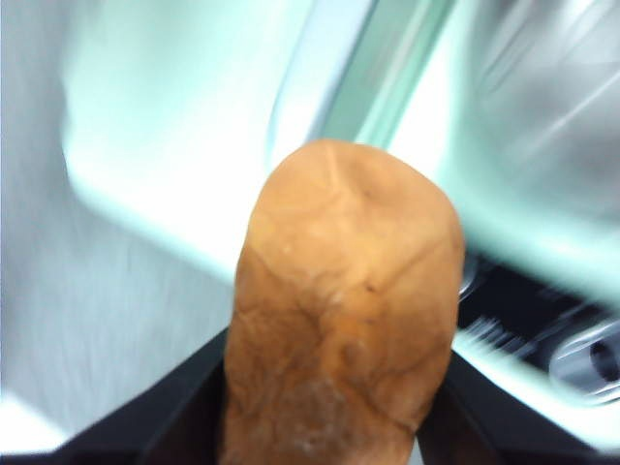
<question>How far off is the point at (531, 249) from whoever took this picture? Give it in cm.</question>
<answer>~21.3cm.</answer>
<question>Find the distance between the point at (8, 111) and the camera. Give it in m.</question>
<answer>~0.363m.</answer>
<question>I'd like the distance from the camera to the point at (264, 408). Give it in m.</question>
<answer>~0.084m.</answer>
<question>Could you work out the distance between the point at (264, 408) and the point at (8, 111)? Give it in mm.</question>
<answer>~395mm.</answer>
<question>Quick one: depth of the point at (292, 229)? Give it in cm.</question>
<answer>~9.0cm.</answer>
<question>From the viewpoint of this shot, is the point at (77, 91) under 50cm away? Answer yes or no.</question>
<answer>Yes.</answer>
